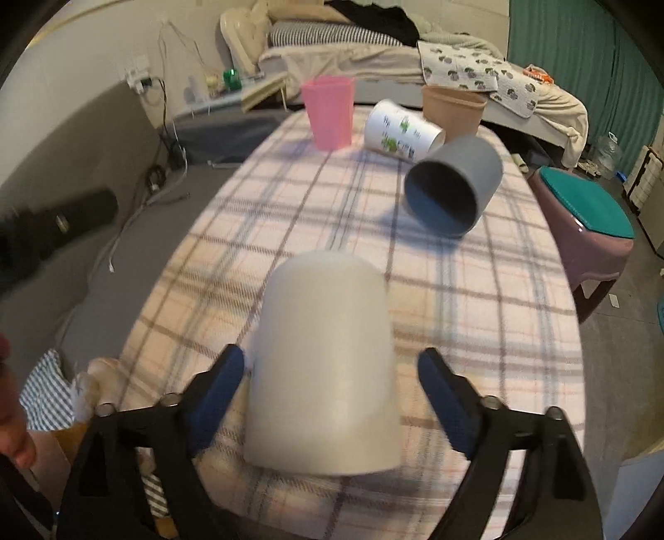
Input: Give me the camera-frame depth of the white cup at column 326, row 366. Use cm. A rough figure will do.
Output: That's 10 cm.
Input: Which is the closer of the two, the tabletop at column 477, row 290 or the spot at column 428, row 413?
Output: The spot at column 428, row 413 is the nearer one.
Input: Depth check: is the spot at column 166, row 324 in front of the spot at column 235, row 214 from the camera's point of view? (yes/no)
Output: yes
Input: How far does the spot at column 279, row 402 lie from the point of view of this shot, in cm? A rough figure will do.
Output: It's roughly 9 cm from the lens.
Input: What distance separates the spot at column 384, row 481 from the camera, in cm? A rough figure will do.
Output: I'd say 11 cm.
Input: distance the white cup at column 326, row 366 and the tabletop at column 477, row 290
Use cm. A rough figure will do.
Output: About 14 cm apart.
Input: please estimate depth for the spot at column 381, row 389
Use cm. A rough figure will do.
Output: 10 cm.
